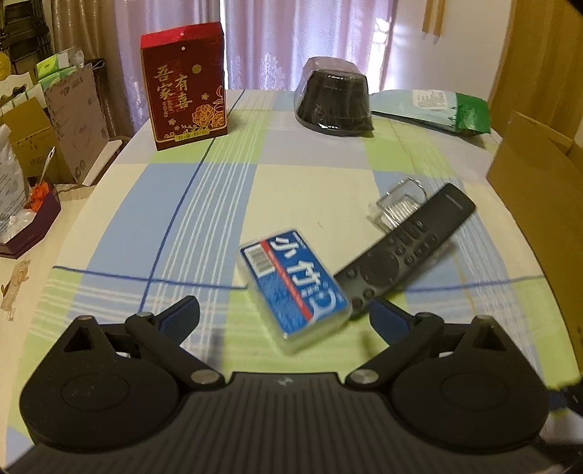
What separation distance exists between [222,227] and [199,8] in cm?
128.1

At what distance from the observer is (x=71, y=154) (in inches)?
28.64

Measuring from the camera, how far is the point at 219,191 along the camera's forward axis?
286 millimetres

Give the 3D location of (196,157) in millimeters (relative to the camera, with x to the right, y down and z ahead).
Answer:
(-115, -97, 329)

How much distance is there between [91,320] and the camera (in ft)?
0.250

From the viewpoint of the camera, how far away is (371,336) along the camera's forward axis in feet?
0.610

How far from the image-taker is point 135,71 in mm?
1086

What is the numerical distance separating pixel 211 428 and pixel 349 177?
12.10 inches

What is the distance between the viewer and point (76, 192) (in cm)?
68.6

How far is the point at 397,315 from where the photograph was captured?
0.105 m

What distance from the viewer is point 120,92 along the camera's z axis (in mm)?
1155

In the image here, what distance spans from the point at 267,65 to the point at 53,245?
120.2cm

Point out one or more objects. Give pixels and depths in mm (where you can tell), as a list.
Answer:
- checked tablecloth (204,204): 272 mm
- black remote (405,252): 202 mm
- green bag (434,108): 435 mm
- clear plastic case (399,204)
- red gift box (184,88): 292 mm

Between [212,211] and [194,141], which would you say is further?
[194,141]

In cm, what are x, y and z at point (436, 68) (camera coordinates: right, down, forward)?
(53.6, -58.2, 72.3)

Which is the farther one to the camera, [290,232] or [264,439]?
[290,232]

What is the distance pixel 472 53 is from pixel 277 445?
2.951 ft

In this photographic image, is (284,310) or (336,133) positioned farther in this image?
(336,133)
